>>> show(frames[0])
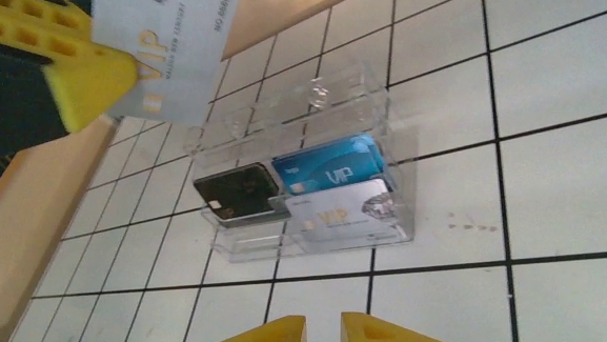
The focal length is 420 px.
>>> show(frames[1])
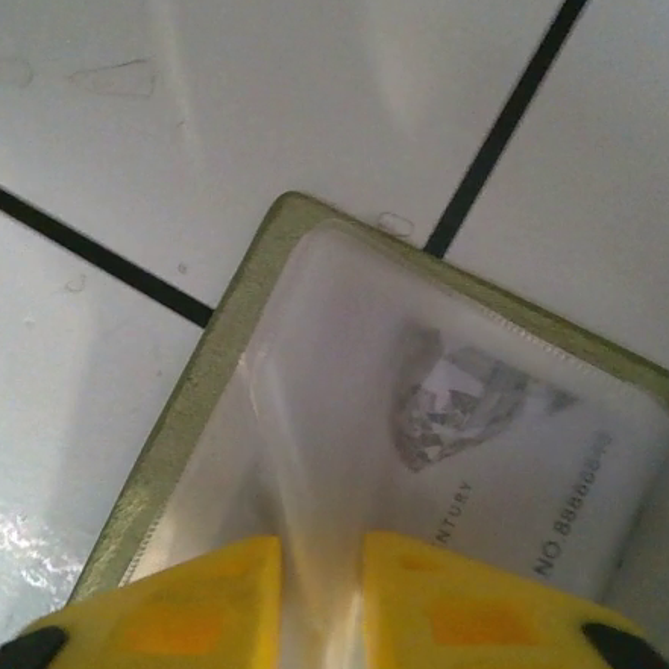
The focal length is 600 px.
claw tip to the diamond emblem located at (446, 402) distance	3.3 cm
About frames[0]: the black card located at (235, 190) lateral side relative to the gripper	left
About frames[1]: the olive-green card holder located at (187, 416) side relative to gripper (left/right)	left
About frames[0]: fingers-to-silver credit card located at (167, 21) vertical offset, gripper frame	5.6 cm up
